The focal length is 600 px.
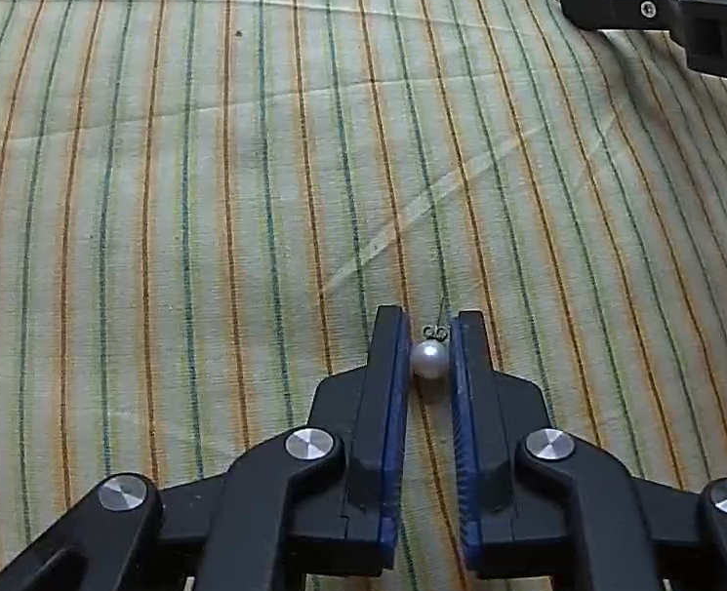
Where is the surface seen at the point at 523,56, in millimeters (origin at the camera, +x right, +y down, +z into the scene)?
(46, -68, 159)

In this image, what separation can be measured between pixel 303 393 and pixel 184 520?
0.05 metres

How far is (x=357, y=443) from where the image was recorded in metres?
0.09

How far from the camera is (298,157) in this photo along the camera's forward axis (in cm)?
13.6

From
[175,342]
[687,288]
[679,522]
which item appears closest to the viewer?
[679,522]

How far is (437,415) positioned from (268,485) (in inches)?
2.12

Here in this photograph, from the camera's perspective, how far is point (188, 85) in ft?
0.45

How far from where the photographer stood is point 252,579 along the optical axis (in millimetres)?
61

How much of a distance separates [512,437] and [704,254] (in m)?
0.10

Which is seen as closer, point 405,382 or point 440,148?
point 405,382

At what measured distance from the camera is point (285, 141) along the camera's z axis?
0.448 feet

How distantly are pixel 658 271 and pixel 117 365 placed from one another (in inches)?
5.13

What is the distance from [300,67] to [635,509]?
125 millimetres

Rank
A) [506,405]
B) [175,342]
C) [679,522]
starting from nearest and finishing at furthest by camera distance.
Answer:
[679,522] → [506,405] → [175,342]

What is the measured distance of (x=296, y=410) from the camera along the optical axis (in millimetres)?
119

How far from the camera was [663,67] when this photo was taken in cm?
17.0

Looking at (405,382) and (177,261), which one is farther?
(177,261)

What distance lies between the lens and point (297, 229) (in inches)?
5.13

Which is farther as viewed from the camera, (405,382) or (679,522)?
(405,382)

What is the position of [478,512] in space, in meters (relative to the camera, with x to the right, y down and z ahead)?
(0.014, 0.029, 0.076)

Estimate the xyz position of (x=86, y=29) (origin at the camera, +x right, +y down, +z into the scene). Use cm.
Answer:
(-7.5, -6.6, 13.6)

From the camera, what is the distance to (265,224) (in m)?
0.13

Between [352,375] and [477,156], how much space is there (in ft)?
0.23
